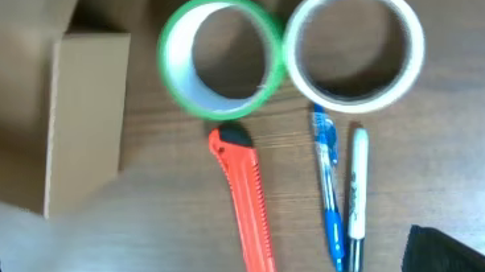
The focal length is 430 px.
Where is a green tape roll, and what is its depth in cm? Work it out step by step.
Location: (204, 103)
Edges: (159, 60), (282, 53)
Size in the image = sqrt((282 - 159)^2 + (60 - 53)^2) = 123 px
Physical size ≈ 9.0 cm
Depth = focal length * physical size / size in the image = 430 * 9.0 / 123 = 31.5 cm
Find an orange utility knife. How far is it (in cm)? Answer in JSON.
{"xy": [230, 143], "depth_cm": 35.0}
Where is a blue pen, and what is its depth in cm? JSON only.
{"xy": [324, 132], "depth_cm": 33.1}
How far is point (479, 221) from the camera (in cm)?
31.1
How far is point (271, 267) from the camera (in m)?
0.365
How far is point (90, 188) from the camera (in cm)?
36.2
